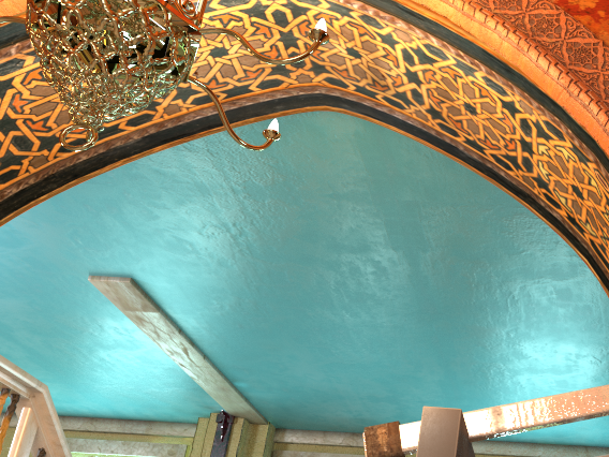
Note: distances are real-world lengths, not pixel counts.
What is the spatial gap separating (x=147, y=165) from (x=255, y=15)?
1.93 metres

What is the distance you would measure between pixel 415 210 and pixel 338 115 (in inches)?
41.8

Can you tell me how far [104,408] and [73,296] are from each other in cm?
344

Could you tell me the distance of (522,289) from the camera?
7.02 meters

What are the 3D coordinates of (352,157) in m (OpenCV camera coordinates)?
(0.28, -0.44, 5.87)

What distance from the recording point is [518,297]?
7.17m

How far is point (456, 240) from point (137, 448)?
6.66 meters

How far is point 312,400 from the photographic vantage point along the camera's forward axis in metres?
10.4

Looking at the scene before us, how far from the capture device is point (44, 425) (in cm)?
651

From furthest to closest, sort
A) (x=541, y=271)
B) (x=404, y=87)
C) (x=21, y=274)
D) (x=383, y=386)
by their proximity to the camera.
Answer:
(x=383, y=386)
(x=21, y=274)
(x=541, y=271)
(x=404, y=87)

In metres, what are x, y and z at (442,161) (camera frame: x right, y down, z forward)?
(0.81, -0.42, 5.70)

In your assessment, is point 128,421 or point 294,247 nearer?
point 294,247

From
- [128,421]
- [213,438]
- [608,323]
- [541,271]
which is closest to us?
[541,271]

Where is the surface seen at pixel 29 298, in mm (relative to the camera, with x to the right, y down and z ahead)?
(-2285, 651, 8916)

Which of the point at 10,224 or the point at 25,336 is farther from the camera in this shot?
the point at 25,336

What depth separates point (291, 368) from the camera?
31.2 feet

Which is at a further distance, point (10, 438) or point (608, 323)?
point (10, 438)

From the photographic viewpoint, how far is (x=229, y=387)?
1023cm

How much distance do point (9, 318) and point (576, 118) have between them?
6.97m

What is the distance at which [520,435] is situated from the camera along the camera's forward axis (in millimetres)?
10400

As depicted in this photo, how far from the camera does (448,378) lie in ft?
29.7

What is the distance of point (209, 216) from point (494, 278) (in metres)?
2.09

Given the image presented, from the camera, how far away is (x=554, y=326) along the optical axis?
753 centimetres
